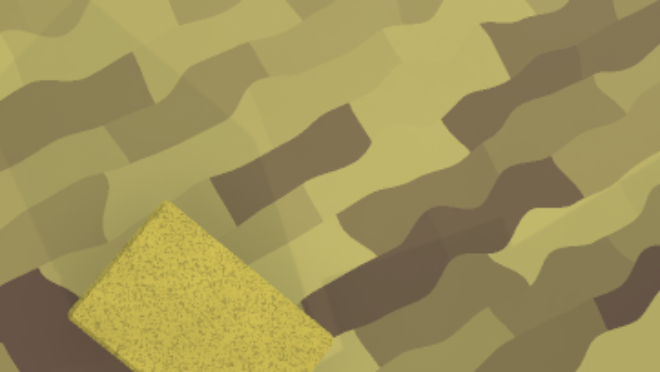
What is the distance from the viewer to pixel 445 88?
1.447ft

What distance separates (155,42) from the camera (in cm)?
40.5

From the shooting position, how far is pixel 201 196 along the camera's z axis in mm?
404

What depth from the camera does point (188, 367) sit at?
360mm

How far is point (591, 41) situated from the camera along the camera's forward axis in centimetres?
46.6

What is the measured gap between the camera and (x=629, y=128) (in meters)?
0.466

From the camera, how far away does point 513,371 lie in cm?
43.4

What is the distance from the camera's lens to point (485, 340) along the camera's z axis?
43.2 centimetres

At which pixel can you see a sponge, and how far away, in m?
[203, 327], 0.363 m
